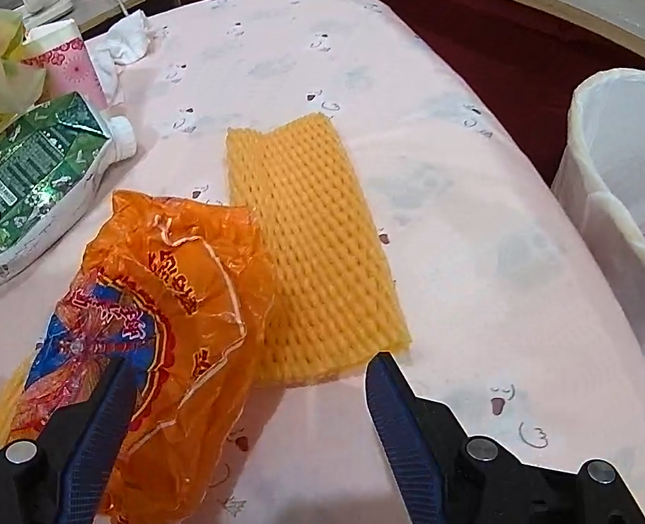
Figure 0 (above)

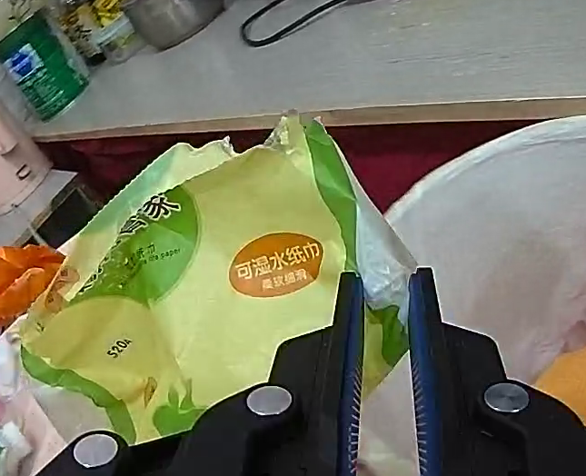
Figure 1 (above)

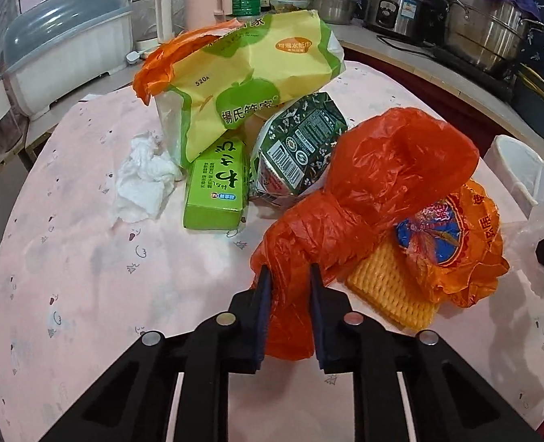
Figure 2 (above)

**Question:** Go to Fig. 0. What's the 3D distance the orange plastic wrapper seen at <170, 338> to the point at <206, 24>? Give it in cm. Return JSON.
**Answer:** {"value_cm": 36.1}

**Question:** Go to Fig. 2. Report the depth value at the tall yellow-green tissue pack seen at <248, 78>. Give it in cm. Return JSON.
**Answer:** {"value_cm": 15.0}

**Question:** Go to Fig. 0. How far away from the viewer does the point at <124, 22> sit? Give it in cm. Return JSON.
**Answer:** {"value_cm": 34.0}

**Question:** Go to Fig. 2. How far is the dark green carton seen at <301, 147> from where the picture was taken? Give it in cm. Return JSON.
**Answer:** {"value_cm": 18.6}

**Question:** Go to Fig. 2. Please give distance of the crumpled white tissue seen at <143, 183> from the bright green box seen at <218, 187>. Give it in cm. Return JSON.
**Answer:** {"value_cm": 7.3}

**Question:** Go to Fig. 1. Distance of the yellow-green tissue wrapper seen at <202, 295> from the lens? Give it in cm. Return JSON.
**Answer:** {"value_cm": 14.6}

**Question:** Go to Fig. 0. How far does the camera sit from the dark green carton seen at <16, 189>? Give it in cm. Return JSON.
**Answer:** {"value_cm": 19.5}

